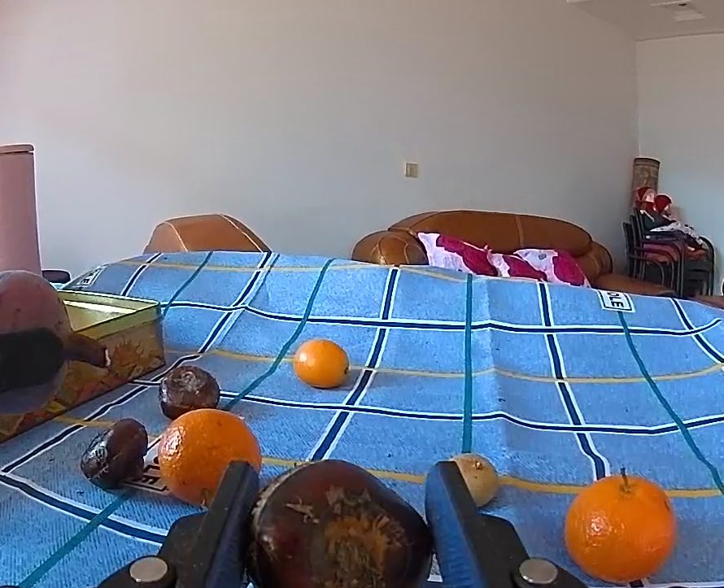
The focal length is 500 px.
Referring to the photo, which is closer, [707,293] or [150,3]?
[150,3]

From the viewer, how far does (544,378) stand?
37.2 cm

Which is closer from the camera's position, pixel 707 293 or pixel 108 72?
pixel 108 72

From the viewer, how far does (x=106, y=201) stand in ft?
7.65

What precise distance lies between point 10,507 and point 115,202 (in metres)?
2.52

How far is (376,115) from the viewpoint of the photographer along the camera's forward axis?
291.3 centimetres

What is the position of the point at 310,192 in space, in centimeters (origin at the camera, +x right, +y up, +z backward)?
(-29.1, 58.5, -282.0)

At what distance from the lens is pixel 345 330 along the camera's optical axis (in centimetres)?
45.8

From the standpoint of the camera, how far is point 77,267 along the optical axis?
7.629ft

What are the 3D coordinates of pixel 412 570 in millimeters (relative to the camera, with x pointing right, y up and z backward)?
(11, -57, -93)

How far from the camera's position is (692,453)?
25.0cm

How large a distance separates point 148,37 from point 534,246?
8.685 feet

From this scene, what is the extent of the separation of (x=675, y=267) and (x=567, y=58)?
1.85 meters

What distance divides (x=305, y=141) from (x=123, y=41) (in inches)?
46.80

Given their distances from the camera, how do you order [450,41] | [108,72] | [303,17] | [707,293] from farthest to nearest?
[707,293], [450,41], [303,17], [108,72]

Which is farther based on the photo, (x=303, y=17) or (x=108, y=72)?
(x=303, y=17)

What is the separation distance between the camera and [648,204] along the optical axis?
3.59m

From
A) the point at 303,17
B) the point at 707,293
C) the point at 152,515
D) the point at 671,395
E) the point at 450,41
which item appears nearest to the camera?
the point at 152,515

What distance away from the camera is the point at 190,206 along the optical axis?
2.54m

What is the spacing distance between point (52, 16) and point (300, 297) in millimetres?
2623

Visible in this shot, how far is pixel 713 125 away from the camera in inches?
130.25

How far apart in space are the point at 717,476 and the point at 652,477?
0.05m

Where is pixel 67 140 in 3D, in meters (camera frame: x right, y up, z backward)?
(-1.499, 0.835, -2.175)
